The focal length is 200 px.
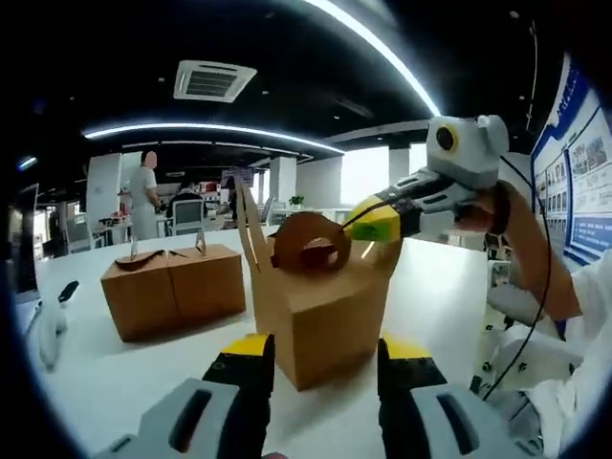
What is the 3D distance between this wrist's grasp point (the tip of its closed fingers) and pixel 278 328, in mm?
34

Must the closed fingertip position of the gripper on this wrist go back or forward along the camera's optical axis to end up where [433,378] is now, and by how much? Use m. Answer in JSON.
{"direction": "back", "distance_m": 0.069}

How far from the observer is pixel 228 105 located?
2393mm

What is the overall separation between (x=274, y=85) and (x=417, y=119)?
2650 mm

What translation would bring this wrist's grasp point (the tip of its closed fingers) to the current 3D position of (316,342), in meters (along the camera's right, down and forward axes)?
(0.000, 0.020, 0.010)

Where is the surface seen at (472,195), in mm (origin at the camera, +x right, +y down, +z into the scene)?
(139, -46, 142)

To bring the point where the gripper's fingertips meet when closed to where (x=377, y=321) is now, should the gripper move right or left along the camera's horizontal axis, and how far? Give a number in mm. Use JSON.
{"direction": "right", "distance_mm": 57}

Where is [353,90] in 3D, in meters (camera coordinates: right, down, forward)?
(0.490, -2.300, 2.317)

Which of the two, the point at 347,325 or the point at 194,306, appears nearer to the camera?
the point at 347,325

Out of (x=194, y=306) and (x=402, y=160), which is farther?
(x=402, y=160)

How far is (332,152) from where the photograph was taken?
4934 mm

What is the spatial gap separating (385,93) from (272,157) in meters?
3.669

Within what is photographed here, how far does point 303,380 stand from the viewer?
0.138m

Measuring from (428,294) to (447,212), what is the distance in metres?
0.226

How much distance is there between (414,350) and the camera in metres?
0.080

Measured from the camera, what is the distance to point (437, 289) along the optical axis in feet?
1.102

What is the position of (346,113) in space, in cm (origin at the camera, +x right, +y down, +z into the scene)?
(48.5, -242.8, 311.7)

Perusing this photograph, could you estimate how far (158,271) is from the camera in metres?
0.171

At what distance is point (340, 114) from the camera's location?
315.4cm

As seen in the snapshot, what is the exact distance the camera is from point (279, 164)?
16.627 feet

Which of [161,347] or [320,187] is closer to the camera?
[161,347]

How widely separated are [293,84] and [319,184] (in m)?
3.282

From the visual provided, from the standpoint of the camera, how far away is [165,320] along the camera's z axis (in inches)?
7.05

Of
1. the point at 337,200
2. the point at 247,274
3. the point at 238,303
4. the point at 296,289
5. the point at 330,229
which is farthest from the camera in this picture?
the point at 337,200

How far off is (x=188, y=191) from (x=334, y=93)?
2.523 metres

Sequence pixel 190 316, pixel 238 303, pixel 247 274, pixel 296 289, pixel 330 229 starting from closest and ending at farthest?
pixel 296 289
pixel 330 229
pixel 190 316
pixel 238 303
pixel 247 274

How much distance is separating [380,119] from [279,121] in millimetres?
1956
